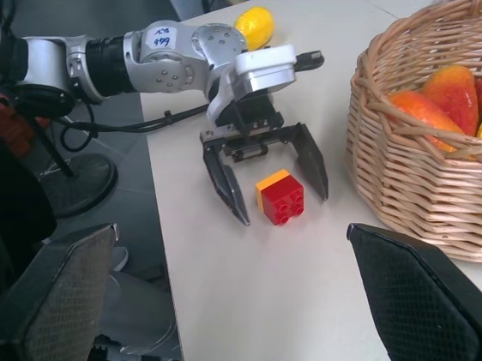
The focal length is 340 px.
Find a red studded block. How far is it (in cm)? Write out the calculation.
Position in the image: (283, 196)
Edge pixels: (263, 212), (303, 189)
Apparent size = sqrt((303 - 263)^2 + (212 - 189)^2) = 46 px
Real size ≈ 3.9 cm
Distance from the camera = focal length * real size / apparent size = 340 * 3.9 / 46 = 28.8 cm
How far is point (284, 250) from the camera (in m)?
0.279
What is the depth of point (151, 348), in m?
0.487
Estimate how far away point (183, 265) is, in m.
0.289
